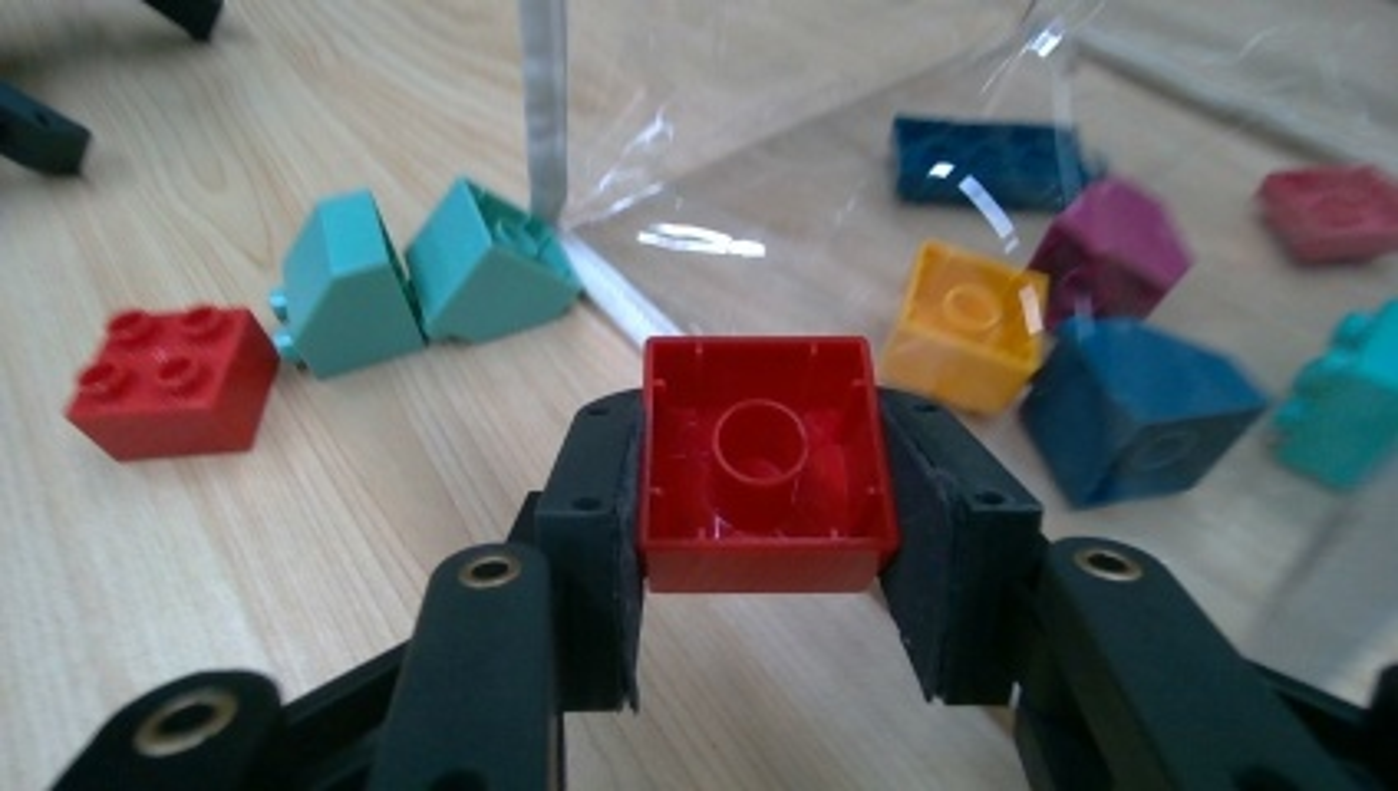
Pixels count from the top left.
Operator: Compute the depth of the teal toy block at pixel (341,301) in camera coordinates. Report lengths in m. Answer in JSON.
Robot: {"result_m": 0.172}
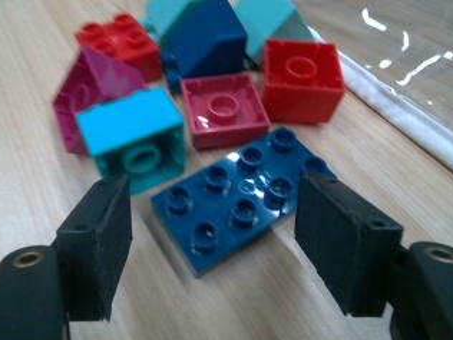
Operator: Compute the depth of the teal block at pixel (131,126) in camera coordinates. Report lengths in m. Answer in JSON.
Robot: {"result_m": 0.102}
